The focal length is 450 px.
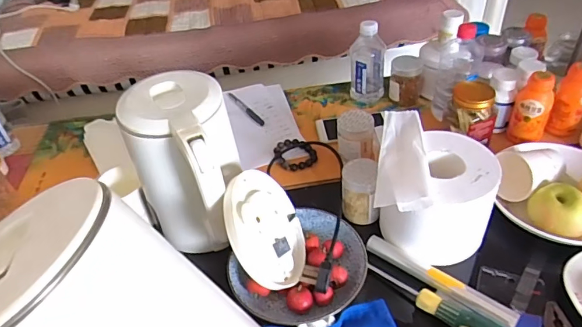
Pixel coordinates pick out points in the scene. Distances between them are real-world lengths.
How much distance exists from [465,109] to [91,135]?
63.7cm

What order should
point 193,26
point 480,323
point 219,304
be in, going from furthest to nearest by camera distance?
point 193,26 → point 480,323 → point 219,304

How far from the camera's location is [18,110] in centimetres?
128.3

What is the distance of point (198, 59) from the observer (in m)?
1.325

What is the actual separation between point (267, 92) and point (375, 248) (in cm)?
43.1

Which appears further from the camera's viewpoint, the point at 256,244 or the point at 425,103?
the point at 425,103

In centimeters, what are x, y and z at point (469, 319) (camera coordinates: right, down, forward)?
(20.1, 17.5, 49.8)

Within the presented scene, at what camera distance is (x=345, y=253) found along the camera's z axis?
594 mm

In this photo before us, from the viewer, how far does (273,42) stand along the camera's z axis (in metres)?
1.349

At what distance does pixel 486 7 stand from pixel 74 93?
4.182 ft

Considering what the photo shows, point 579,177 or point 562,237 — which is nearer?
point 562,237

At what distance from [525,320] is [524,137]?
31.9 centimetres

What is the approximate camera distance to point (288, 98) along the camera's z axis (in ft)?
2.912

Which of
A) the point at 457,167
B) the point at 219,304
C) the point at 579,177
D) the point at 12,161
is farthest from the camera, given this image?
the point at 12,161

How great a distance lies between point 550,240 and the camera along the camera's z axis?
565 millimetres

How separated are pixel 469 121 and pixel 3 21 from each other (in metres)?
1.433

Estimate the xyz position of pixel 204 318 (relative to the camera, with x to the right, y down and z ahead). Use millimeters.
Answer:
(-58, 104, 301)

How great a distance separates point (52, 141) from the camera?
33.28 inches

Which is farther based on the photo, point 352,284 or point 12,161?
point 12,161

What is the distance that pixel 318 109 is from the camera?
856 mm

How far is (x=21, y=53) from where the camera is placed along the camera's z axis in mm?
1299

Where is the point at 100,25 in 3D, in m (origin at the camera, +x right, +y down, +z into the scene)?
(-0.573, -0.415, 1.347)

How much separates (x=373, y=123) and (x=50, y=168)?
56.8 centimetres
